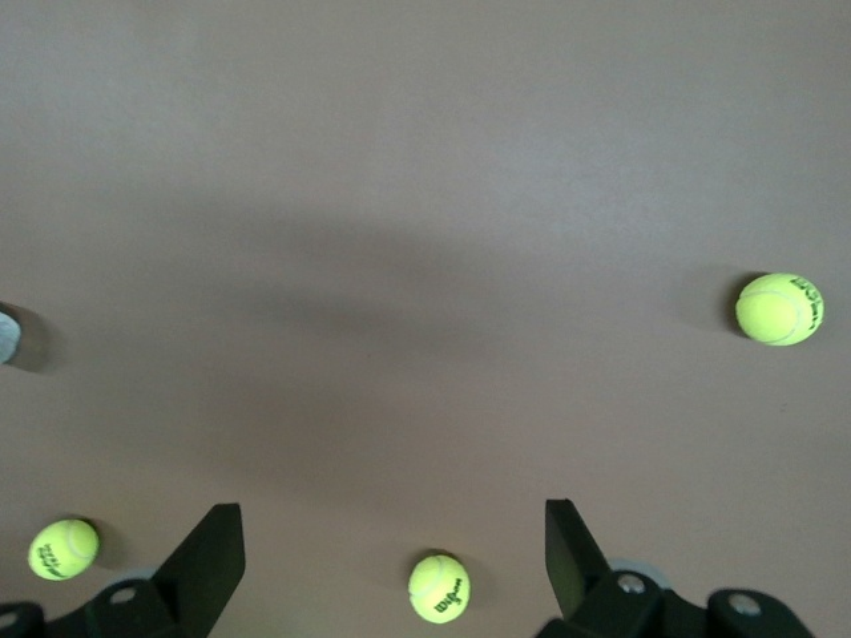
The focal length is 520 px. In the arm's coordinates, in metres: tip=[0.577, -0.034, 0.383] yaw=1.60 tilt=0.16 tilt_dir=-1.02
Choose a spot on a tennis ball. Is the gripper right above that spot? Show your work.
Tennis ball: at (778, 306)
Spot straight below the gripper: (466, 306)
Error right in the picture ≈ 0.276 m
Error up in the picture ≈ 0.012 m
Picture right, in the arm's axes = (cos(yaw), sin(yaw)) = (cos(1.60), sin(1.60)) = (-0.029, 1.000)
Picture up, in the arm's axes = (-sin(yaw), cos(yaw)) = (-1.000, -0.029)
Move = error right · picture right + error up · picture up = 0.276 · (-0.029, 1.000) + 0.012 · (-1.000, -0.029) = (-0.020, 0.276) m
Goal = tip + move = (0.577, -0.034) + (-0.020, 0.276) = (0.557, 0.242) m
Distance to move = √((-0.020)² + 0.276²) = 0.277 m
Lined up (within 0.02 m)? 0.277 ≥ 0.02, so no
